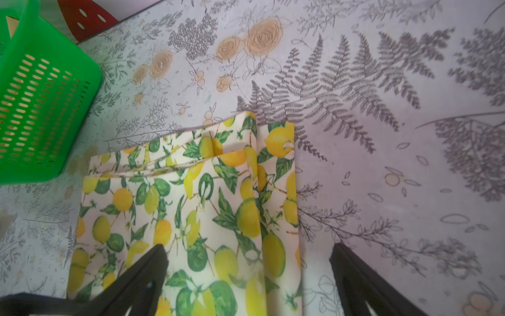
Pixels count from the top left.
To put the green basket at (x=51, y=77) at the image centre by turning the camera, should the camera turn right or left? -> left
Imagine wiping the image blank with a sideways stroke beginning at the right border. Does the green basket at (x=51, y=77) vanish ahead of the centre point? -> no
